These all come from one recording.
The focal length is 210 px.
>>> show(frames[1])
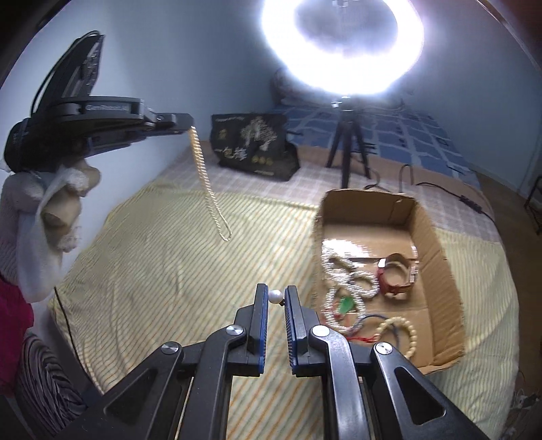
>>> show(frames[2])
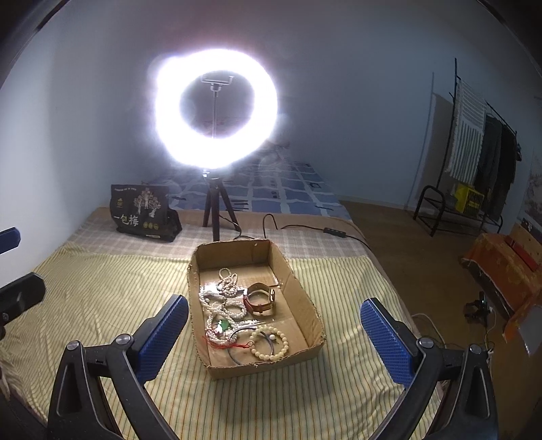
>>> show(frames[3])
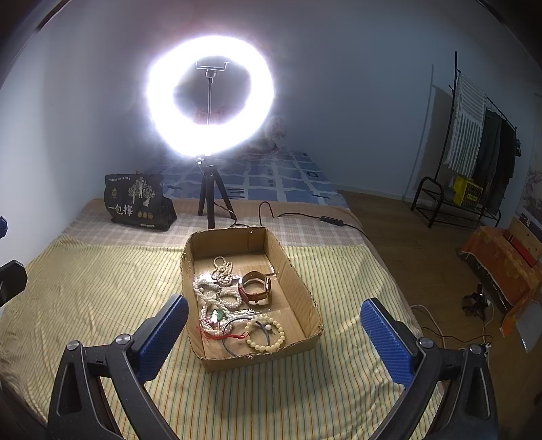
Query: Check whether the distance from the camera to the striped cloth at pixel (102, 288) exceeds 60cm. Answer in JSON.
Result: {"estimate": false}
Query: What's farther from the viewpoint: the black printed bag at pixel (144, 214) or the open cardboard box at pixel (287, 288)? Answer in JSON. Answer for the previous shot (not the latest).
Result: {"estimate": "black printed bag"}
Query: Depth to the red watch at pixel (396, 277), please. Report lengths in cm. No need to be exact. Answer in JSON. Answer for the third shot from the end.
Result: {"estimate_cm": 26}
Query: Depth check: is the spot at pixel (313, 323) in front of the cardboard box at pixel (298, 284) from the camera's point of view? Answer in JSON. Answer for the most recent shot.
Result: {"estimate": true}
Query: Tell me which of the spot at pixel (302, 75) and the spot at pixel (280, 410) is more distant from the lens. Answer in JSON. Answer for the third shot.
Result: {"estimate": "spot at pixel (302, 75)"}
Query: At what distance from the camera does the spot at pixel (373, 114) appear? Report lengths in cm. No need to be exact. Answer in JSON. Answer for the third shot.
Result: {"estimate_cm": 145}
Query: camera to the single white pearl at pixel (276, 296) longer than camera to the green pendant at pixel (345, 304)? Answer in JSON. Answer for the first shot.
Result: {"estimate": false}
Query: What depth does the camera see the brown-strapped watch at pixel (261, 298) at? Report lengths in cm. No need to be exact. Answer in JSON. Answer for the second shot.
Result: {"estimate_cm": 38}
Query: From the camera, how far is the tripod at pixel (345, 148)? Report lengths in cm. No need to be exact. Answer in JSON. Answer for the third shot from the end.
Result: {"estimate_cm": 36}
